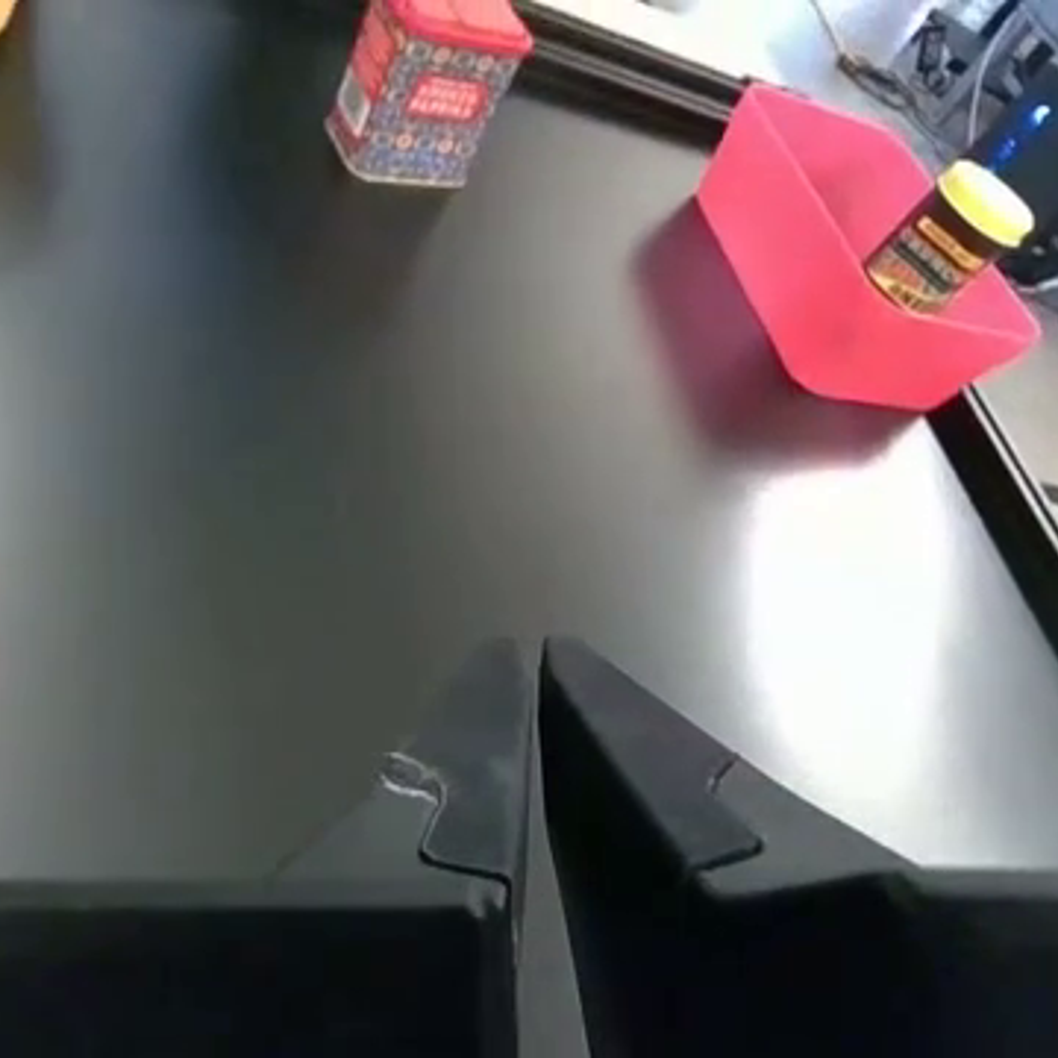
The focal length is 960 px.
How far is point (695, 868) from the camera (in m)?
0.060
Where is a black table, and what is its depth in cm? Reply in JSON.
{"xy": [260, 442], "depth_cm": 33.5}
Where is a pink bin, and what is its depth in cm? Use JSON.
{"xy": [815, 251], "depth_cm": 48.4}
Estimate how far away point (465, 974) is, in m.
0.034
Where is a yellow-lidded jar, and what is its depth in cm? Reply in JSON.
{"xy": [944, 239], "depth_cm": 47.2}
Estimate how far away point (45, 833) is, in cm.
23.6
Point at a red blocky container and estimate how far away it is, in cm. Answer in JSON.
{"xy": [427, 83], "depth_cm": 41.9}
